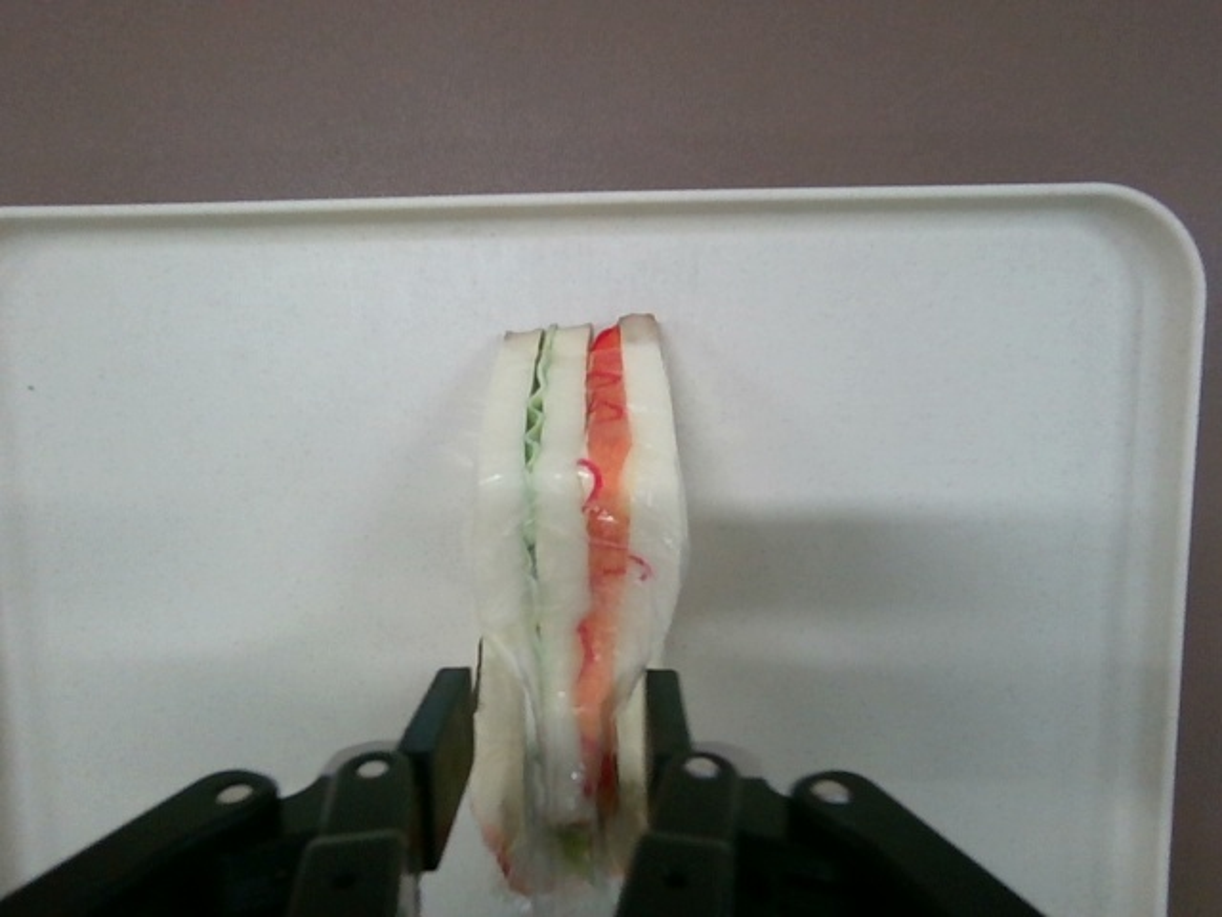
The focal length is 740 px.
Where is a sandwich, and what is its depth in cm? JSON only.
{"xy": [579, 574], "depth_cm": 16.4}
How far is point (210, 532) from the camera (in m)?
0.233
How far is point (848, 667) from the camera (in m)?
0.236
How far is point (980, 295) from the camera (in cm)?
22.4
